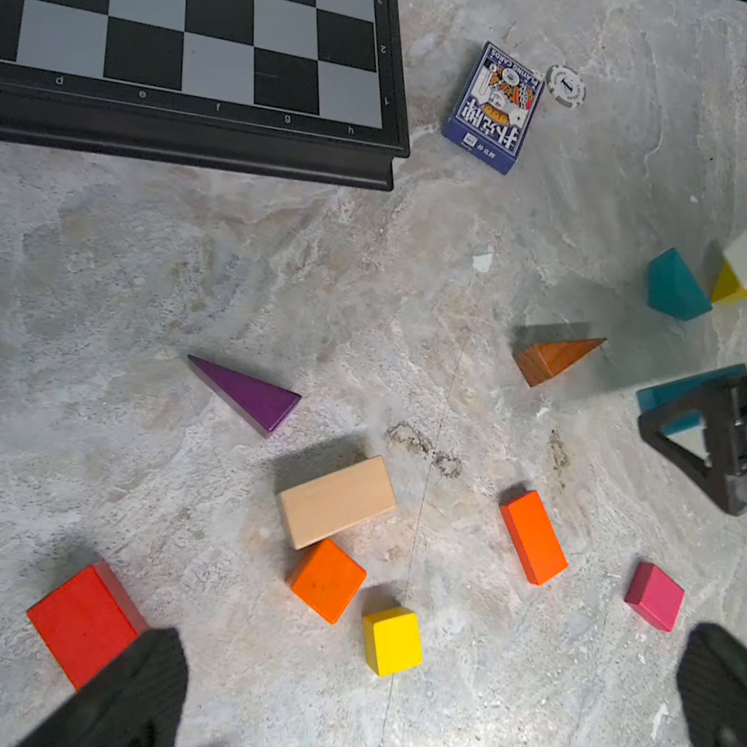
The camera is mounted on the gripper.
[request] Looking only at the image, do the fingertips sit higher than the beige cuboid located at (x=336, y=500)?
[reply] no
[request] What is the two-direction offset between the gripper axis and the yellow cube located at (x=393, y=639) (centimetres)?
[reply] 1.8 left, 16.3 down
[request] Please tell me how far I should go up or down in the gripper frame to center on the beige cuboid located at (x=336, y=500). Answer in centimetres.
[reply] 10.5 down
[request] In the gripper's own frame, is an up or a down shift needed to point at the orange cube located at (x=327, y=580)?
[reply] down
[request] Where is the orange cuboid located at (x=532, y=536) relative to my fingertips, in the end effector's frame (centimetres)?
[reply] 6.6 right, 16.0 down, 18.5 forward
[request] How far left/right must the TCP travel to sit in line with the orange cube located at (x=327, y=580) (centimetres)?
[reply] 5.2 left
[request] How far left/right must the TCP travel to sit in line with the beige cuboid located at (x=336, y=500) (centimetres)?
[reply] 4.9 left
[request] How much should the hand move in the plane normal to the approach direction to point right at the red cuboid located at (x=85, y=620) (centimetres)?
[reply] 15.1 left, 11.5 down
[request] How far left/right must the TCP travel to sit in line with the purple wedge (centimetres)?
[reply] 9.5 left
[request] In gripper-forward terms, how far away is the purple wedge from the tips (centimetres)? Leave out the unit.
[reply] 17.8
